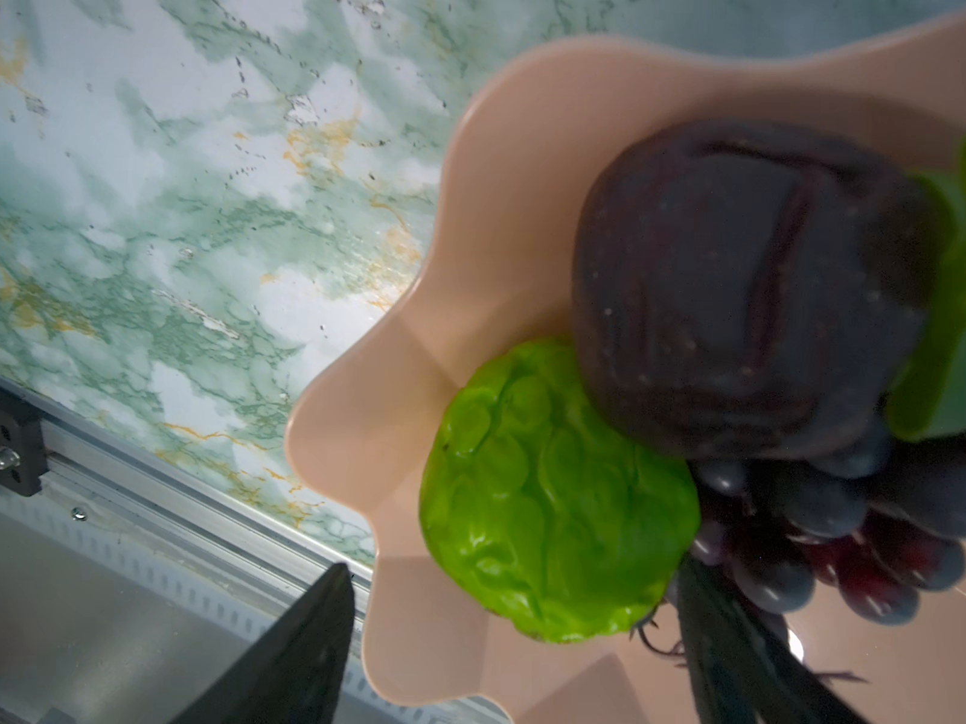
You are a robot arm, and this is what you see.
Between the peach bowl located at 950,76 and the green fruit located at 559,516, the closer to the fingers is the green fruit.
